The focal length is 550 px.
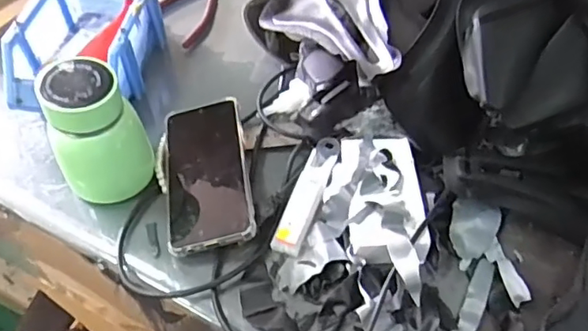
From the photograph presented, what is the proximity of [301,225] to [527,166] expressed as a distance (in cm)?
22.1

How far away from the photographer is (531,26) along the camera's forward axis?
0.472 meters

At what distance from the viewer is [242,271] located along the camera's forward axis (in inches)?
18.71

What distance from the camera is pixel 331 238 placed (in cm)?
48.6

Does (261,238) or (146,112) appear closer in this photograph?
(261,238)

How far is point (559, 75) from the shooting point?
1.584 ft

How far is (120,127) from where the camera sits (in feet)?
1.595

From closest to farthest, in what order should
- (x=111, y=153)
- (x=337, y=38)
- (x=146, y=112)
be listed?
(x=111, y=153) < (x=337, y=38) < (x=146, y=112)

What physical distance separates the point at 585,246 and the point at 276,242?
271 mm

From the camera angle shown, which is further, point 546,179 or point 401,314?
point 546,179

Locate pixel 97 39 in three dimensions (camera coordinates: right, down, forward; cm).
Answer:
(-22.1, -14.1, 63.6)

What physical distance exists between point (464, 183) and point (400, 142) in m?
0.074

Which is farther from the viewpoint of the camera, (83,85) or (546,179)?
(546,179)

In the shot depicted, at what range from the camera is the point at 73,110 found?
1.450 ft

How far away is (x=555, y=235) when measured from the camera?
49.3 centimetres

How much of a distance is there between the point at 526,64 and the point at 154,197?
35.6 centimetres

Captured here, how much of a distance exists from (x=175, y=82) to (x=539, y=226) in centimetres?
45.8

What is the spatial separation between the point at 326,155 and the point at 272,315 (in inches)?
6.50

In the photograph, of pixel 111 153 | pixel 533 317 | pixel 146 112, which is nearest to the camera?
pixel 533 317

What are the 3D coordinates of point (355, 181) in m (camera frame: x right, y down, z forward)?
(0.055, 0.014, 0.492)

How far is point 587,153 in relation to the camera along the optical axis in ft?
1.620

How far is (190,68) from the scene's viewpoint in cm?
71.0

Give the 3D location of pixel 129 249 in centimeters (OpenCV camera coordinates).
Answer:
(-14.6, 7.5, 48.9)
